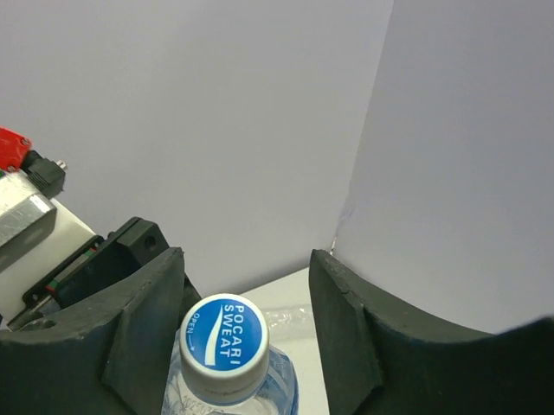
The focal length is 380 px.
[INFO] camera depth of the bottle at [231, 372] (cm): 12
[INFO] the blue label camera depth (cm): 12
